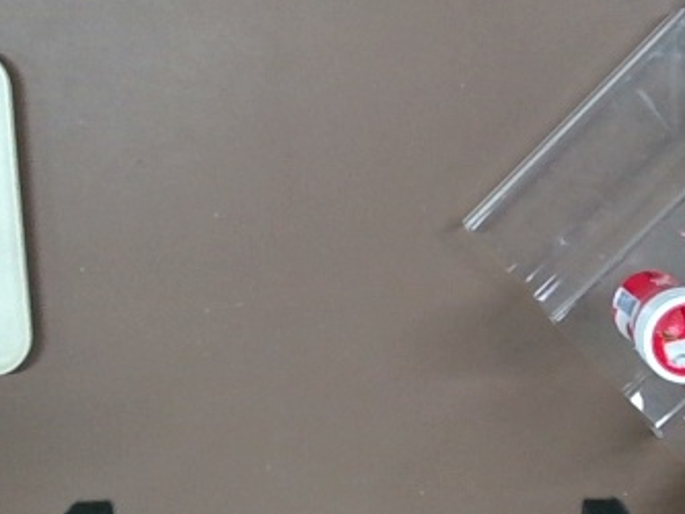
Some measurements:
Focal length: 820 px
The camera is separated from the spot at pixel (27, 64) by 63 cm.
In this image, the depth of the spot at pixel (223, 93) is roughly 61 cm.
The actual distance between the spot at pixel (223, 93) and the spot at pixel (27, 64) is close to 15 cm.
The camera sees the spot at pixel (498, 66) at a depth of 59 cm.
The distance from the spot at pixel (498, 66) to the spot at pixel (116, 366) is 38 cm.
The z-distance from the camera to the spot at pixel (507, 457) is 64 cm.
